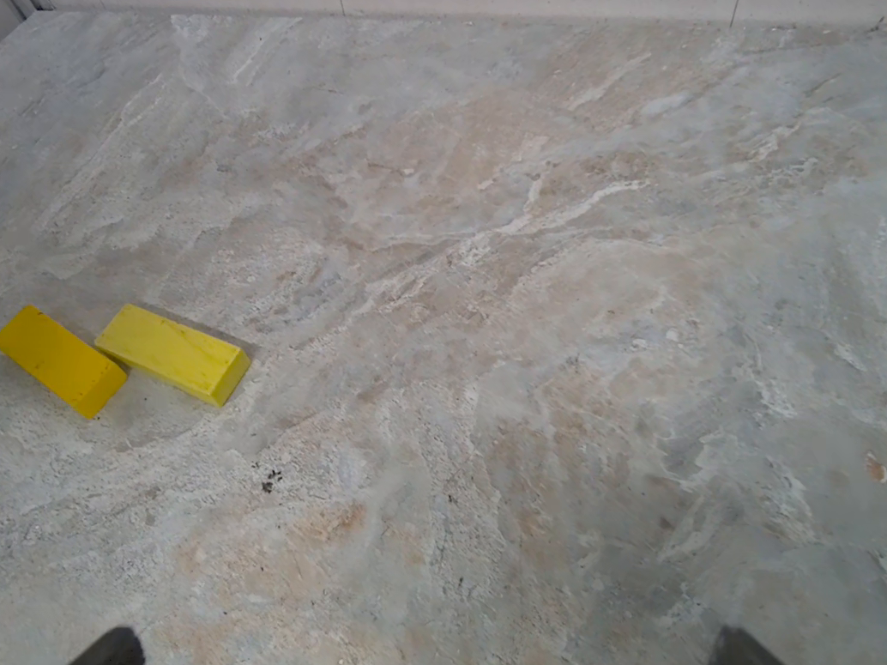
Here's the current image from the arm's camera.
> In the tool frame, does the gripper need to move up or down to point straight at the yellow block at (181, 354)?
down
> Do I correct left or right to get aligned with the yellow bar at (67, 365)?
left
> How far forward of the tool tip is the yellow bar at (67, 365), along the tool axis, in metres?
0.214
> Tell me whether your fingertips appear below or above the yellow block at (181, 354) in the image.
below
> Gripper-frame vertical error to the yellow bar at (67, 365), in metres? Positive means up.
-0.076
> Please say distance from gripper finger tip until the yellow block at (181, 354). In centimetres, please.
25.5
